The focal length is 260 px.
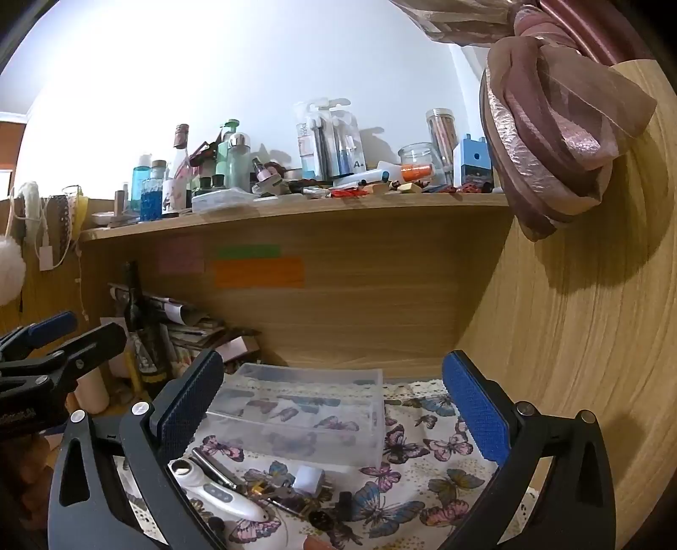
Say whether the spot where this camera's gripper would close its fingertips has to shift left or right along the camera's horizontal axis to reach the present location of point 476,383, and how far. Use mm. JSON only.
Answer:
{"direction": "right", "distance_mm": 51}

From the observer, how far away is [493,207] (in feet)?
0.895

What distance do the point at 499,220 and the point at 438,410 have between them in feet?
1.075

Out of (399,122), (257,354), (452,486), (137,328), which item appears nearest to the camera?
(452,486)

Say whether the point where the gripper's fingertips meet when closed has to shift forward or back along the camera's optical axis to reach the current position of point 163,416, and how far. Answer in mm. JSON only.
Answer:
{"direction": "back", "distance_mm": 70}

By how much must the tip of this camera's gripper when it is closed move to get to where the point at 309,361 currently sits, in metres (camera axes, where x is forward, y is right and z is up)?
(0.428, -0.049, -0.141)

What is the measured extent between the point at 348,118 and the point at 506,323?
43.9 centimetres

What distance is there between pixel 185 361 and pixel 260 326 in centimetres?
18.7

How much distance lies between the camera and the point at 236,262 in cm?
53.9

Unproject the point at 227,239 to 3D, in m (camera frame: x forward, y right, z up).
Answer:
(0.532, -0.227, 0.089)

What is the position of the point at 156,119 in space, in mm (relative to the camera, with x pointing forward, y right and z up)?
(516, -504, 463)

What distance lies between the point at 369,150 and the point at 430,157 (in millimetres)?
170

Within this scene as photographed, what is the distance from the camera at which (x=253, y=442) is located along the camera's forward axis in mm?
307

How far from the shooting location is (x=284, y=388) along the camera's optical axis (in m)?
0.480

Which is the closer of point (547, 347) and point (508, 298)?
point (547, 347)

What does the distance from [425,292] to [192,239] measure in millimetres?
528

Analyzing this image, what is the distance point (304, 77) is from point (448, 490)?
79.2cm

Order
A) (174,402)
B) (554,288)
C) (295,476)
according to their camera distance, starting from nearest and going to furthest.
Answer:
(174,402)
(554,288)
(295,476)

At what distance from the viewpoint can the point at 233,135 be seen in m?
0.384

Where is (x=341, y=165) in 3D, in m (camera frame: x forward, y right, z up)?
(0.444, 0.017, 0.210)

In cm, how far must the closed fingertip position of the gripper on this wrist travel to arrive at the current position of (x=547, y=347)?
23.5

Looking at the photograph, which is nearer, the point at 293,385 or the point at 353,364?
the point at 293,385

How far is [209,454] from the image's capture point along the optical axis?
0.968 feet

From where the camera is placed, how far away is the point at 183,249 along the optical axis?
1.802 feet

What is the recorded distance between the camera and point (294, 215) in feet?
0.983

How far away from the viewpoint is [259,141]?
505mm
